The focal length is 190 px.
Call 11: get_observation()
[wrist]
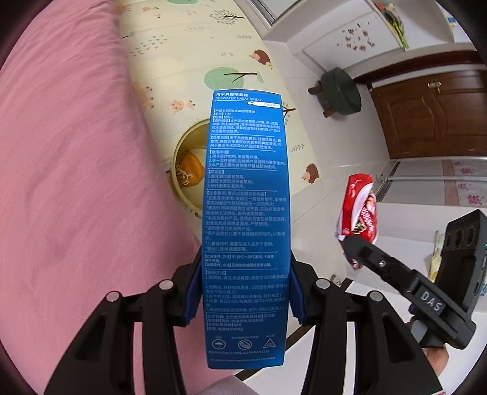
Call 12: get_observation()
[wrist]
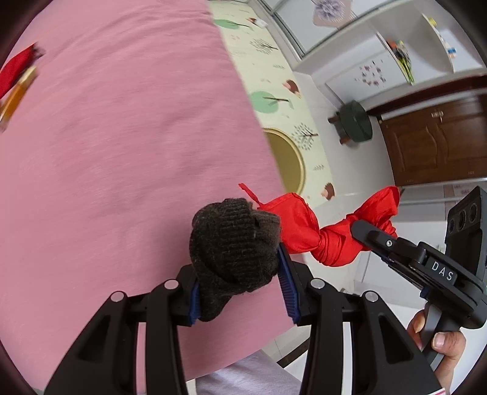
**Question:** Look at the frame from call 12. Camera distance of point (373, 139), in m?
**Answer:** 1.643 m.

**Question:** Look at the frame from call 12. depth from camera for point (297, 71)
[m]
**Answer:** 1.121 m.

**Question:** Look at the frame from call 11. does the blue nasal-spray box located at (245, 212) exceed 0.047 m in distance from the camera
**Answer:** Yes.

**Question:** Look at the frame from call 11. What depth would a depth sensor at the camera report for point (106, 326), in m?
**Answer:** 0.044 m.

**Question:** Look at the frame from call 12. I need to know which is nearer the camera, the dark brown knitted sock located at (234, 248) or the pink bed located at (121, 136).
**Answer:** The dark brown knitted sock.

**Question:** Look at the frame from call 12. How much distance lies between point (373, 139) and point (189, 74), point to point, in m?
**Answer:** 2.146 m.

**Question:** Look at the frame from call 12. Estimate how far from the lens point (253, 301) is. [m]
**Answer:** 0.253 m.

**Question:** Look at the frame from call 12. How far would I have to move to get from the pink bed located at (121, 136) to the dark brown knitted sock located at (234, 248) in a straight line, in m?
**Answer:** 0.213 m.

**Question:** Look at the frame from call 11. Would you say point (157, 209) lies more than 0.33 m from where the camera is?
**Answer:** No.

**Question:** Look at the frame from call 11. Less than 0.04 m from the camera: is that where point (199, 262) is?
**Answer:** No.

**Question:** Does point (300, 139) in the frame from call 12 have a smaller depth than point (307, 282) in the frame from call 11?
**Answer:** No.

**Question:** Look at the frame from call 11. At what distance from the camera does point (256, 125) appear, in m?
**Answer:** 0.103 m.

